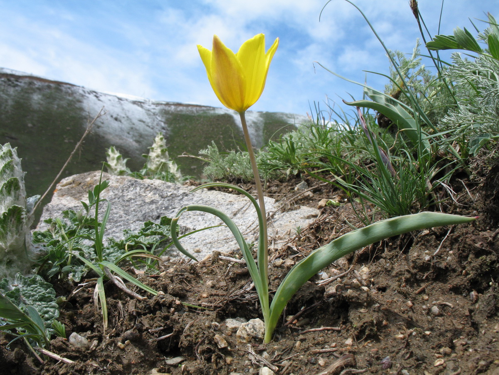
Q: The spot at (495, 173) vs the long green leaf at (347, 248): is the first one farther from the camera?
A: yes
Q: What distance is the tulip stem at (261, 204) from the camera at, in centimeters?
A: About 20.3 centimeters.
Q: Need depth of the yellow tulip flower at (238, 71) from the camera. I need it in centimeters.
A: The depth is 18.0 centimeters.
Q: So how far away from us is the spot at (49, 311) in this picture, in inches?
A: It's about 9.1 inches away.
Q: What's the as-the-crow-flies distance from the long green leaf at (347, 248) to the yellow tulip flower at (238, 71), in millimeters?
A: It's about 102 millimeters.
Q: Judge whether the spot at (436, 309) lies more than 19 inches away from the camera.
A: no
